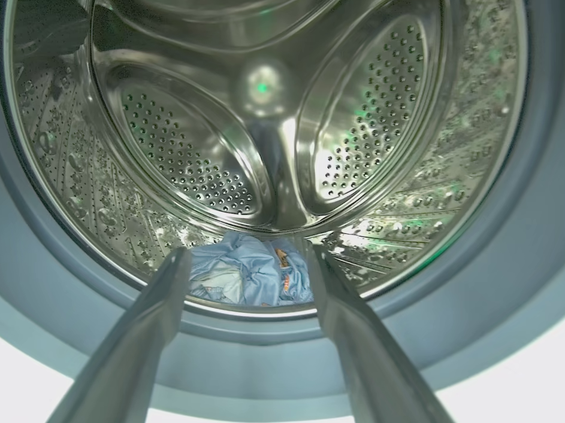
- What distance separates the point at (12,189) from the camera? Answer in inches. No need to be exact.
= 6
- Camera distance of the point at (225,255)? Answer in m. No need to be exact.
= 0.36
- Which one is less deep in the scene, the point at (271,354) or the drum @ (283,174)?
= point at (271,354)
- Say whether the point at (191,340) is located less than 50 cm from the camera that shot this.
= yes
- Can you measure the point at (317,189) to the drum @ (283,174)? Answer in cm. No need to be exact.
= 7
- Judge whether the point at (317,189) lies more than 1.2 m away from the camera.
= no
